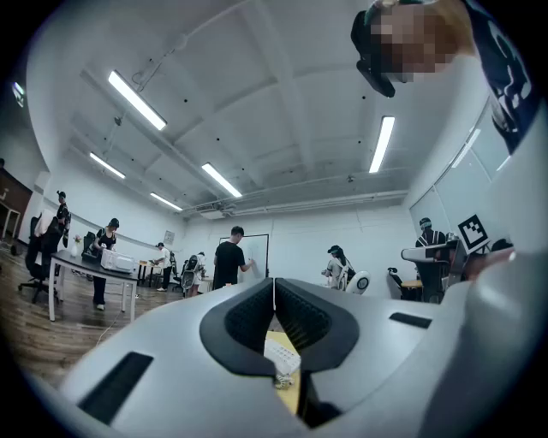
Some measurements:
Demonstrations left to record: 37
- Please report the distance between the lens and the spot at pixel (x=166, y=223). I need it in m.
= 4.81
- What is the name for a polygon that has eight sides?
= A polygon with eight sides is called an octagon.
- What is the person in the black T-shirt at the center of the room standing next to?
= The person is standing next to a white board with a dark frame.
- Give the depth of the spot at pixel (x=205, y=238) relative to the camera. I need it in m.
= 5.11
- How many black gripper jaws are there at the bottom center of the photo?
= There are two black gripper jaws.
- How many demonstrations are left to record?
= 37 demonstrations
- Can you tell how far the spot at pixel (x=259, y=252) is from the camera? I need it in m.
= 2.16
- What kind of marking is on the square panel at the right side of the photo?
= A black and white blocky marker pattern
